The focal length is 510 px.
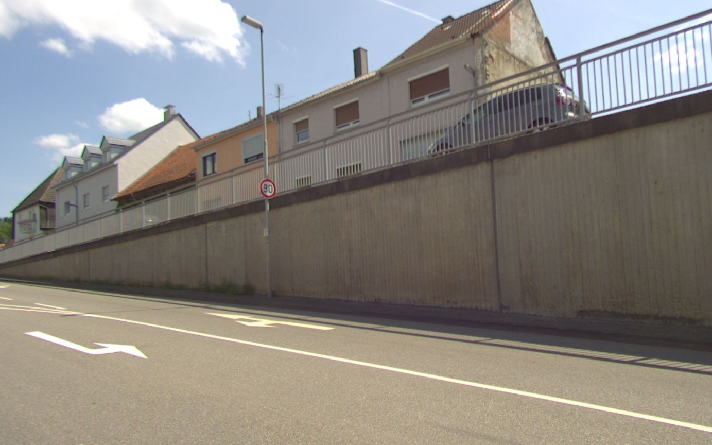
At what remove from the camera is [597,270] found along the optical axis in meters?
8.94

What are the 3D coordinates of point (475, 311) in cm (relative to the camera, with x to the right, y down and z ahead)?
(254, 183, 1059)

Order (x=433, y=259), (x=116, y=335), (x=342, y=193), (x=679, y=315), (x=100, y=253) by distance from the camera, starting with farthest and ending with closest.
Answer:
(x=100, y=253) → (x=342, y=193) → (x=433, y=259) → (x=116, y=335) → (x=679, y=315)

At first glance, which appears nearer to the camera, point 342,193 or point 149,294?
point 342,193

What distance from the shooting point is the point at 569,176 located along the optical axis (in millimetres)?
9386

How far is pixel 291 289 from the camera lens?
15350 mm

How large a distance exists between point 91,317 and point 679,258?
12.9m

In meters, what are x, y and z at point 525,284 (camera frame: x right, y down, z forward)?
(3.37, 1.19, 9.92)

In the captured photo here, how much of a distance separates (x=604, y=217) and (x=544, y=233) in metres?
1.18

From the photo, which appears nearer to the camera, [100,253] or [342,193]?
[342,193]

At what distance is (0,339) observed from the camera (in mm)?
9935

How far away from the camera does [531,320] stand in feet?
30.2

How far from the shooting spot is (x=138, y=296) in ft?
64.3

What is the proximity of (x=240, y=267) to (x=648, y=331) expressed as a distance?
1293cm

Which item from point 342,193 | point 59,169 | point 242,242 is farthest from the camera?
point 59,169

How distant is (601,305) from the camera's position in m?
8.82

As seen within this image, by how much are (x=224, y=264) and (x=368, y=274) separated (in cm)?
699

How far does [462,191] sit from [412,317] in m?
2.87

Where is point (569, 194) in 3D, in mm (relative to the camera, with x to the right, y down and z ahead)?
(4031, -505, 9397)

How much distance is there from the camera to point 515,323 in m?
8.90

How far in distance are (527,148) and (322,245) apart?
257 inches

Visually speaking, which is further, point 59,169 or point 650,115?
point 59,169

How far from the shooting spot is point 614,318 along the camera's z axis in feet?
28.3
